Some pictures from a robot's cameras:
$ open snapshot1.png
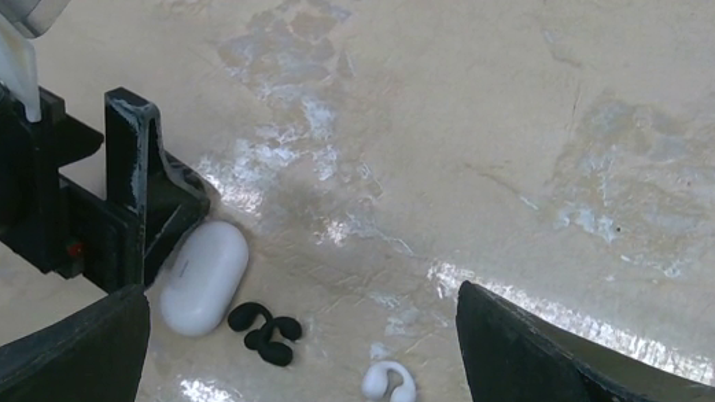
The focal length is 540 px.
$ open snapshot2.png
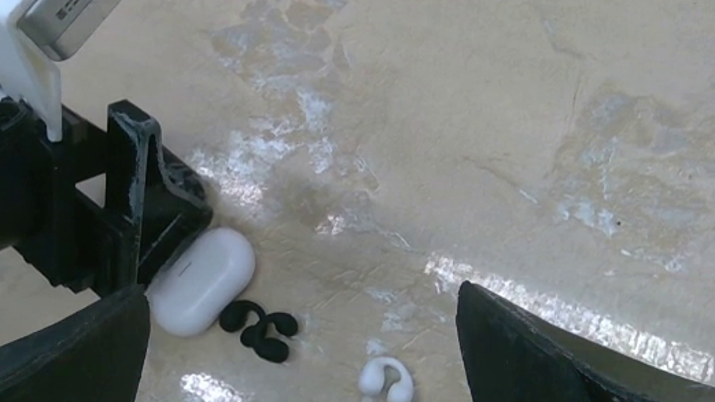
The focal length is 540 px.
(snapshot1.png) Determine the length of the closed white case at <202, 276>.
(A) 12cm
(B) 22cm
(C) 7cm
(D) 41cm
C
